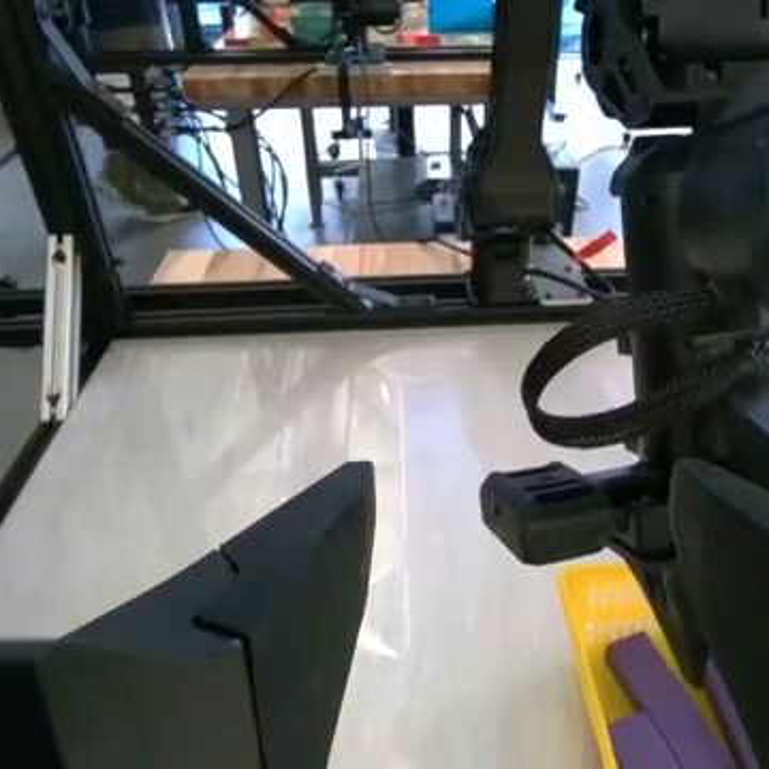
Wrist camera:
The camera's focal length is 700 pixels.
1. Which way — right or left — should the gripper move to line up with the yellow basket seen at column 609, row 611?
Right
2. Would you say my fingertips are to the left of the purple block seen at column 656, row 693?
Yes
